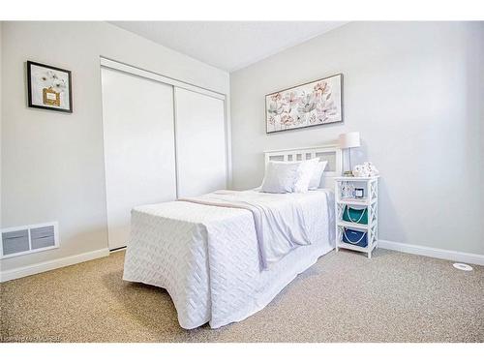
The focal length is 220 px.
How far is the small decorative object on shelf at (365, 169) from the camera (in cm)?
223.0
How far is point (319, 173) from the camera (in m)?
2.57
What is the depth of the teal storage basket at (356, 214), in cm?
227.5
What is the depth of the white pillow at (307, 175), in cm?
235.7
